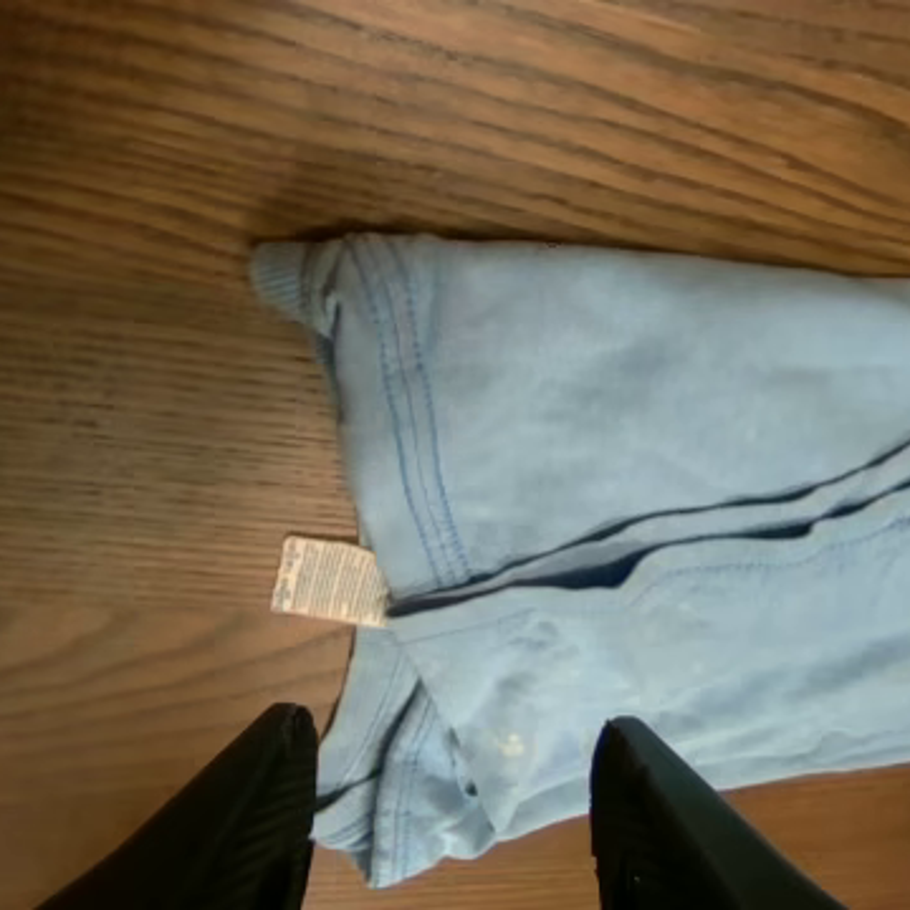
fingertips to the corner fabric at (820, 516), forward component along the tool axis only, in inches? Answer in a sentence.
The gripper's remaining advance to be level with the corner fabric at (820, 516) is 5.1 in.
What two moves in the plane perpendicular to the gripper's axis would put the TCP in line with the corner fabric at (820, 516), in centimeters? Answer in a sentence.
To line the gripper up with the corner fabric at (820, 516) in its own frame, it should move 10.2 cm right and 4.4 cm down.
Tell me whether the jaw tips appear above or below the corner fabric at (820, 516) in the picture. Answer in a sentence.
In the picture, the jaw tips are below the corner fabric at (820, 516).
